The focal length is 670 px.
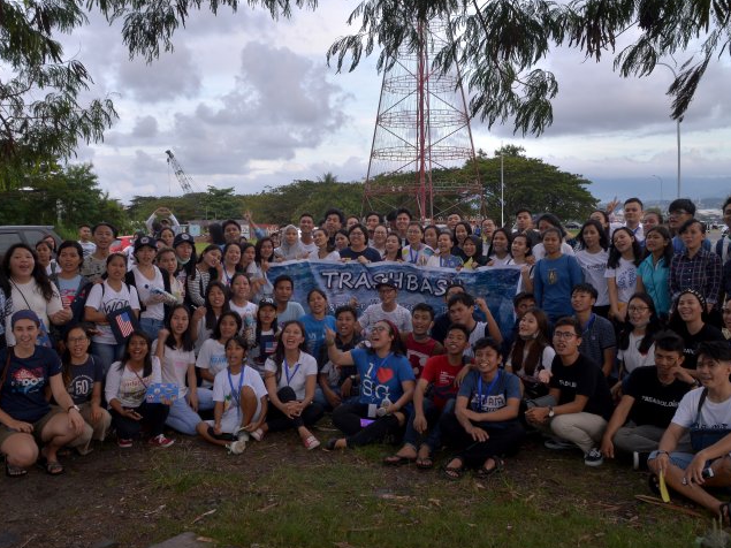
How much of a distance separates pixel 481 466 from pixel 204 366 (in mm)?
2764

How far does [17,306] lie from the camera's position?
17.6 ft

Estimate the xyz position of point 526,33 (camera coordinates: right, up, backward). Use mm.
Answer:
(1036, 1541, -4286)

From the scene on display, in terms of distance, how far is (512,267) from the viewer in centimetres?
717

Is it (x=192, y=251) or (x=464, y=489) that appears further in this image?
(x=192, y=251)

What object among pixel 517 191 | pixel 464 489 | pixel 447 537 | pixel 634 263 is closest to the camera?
pixel 447 537

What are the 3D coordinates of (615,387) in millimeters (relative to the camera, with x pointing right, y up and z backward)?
(2073, -941, -5505)

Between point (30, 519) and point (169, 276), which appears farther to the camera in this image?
point (169, 276)

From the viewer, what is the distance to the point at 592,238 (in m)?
6.52

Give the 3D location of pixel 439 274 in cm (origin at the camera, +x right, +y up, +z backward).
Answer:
(83, -1, -754)

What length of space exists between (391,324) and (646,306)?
86.2 inches

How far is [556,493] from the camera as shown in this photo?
4.57m

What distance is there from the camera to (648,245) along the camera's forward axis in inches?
233

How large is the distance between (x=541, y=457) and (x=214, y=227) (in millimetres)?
4838

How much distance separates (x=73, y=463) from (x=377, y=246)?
4495 millimetres

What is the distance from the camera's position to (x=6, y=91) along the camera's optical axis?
5399 millimetres

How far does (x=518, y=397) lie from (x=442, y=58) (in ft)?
8.55

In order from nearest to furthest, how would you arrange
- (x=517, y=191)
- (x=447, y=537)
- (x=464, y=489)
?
(x=447, y=537) < (x=464, y=489) < (x=517, y=191)

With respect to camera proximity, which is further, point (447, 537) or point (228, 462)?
point (228, 462)

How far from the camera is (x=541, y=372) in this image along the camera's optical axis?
18.0 feet

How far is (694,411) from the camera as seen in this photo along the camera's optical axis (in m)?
4.41

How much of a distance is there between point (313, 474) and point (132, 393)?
181cm

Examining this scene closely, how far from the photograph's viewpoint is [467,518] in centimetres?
414
